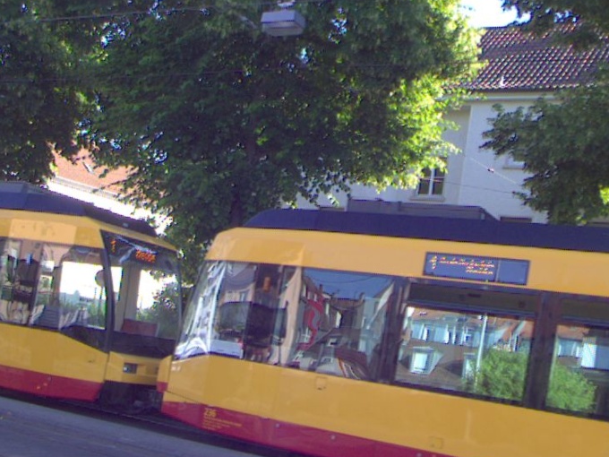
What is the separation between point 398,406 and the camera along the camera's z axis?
10313 millimetres

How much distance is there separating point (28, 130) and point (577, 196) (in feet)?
47.2

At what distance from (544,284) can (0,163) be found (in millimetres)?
16682

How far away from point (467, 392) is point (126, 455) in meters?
3.98

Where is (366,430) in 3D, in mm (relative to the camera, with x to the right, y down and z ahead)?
(741, 2331, 10430)

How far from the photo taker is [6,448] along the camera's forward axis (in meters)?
9.06

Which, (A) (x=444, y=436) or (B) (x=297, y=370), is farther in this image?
(B) (x=297, y=370)

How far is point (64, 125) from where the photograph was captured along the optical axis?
962 inches

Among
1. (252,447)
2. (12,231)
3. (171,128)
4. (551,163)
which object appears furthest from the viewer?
(171,128)

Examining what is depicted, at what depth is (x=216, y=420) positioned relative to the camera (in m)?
11.6

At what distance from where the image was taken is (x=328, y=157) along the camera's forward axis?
18.6 meters

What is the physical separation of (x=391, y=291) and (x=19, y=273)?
19.2 feet

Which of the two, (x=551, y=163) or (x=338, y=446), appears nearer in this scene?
(x=338, y=446)

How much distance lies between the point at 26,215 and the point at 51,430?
13.8 ft

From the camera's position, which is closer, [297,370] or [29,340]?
[297,370]

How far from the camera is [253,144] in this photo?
18.8 metres

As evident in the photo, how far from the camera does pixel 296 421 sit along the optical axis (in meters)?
10.9

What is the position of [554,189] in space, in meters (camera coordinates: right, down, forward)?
(4.90, -0.70, 17.60)

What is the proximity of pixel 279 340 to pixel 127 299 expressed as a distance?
4.95 metres

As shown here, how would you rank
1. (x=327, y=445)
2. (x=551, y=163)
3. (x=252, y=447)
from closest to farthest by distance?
(x=327, y=445), (x=252, y=447), (x=551, y=163)

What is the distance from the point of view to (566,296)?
973 centimetres

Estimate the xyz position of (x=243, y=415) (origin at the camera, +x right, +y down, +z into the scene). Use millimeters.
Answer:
(-805, 2342, 11349)

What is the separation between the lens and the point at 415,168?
20288 mm
